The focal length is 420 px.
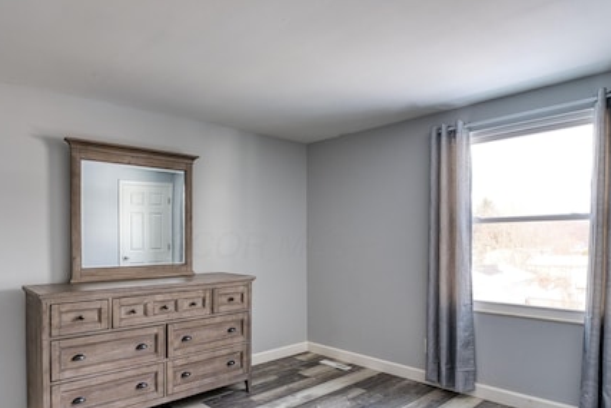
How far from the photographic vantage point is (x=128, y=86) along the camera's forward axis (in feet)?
9.59

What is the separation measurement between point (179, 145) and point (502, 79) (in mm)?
2554

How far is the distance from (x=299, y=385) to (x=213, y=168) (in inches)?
85.4

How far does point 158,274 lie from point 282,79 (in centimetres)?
184

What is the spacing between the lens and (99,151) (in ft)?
10.1

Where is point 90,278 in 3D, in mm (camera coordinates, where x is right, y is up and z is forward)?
(-1625, -561, 2935)

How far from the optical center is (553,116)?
333 centimetres

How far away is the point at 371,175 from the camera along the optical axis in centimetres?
434

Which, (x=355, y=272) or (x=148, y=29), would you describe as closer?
(x=148, y=29)

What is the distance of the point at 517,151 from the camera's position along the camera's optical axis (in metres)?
3.55

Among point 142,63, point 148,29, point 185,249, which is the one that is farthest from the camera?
point 185,249

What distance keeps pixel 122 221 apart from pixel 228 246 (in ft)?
3.78

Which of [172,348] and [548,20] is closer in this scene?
[548,20]

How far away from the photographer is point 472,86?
10.7 feet

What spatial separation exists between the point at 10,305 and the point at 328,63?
268 centimetres

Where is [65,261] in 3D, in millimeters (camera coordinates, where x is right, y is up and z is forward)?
(-1802, -426, 2897)

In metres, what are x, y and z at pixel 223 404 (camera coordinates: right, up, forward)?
(-0.65, -1.59, 3.10)

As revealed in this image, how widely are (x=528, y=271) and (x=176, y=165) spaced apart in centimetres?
295

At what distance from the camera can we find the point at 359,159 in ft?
14.6

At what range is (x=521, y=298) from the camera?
134 inches

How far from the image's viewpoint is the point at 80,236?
9.59 feet

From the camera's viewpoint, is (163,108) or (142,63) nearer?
(142,63)

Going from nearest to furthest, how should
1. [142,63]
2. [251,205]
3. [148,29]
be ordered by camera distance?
[148,29] → [142,63] → [251,205]
